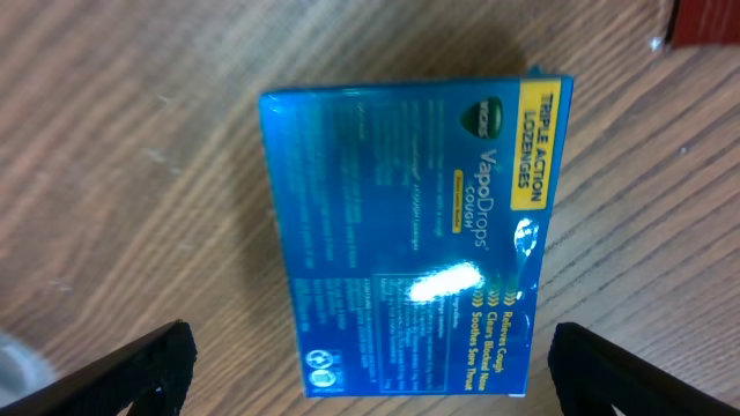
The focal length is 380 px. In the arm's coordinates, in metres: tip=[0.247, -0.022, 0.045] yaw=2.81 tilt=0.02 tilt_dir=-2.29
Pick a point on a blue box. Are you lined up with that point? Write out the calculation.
Blue box: pixel (414, 165)
Where the gripper would land: (365, 286)
Offset right in the image ≈ 0.014 m
Offset up in the image ≈ 0.040 m
Image right, in the arm's axes = (cos(yaw), sin(yaw)) = (cos(2.81), sin(2.81)) = (-0.946, 0.326)
Image up, in the arm's axes = (-sin(yaw), cos(yaw)) = (-0.326, -0.946)
Move = offset right * image right + offset up * image up = 0.014 * (-0.946, 0.326) + 0.040 * (-0.326, -0.946) = (-0.026, -0.033) m
Goal = tip + move = (0.247, -0.022) + (-0.026, -0.033) = (0.221, -0.055) m
Length of the move = sqrt((-0.026)^2 + (-0.033)^2) = 0.042 m
Lined up (within 0.02 m)? 0.042 >= 0.02, so no
